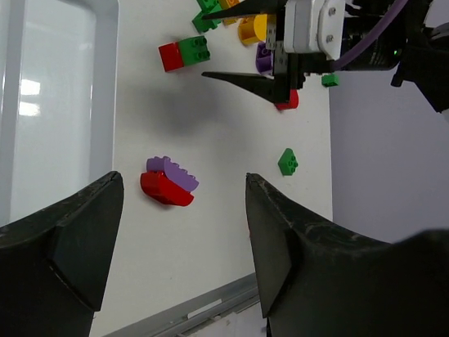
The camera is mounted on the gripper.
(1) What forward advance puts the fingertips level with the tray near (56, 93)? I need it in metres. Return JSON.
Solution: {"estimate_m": 0.145}
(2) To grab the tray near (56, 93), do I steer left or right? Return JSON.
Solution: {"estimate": "left"}
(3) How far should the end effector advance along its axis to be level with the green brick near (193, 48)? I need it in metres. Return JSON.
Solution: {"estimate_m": 0.258}
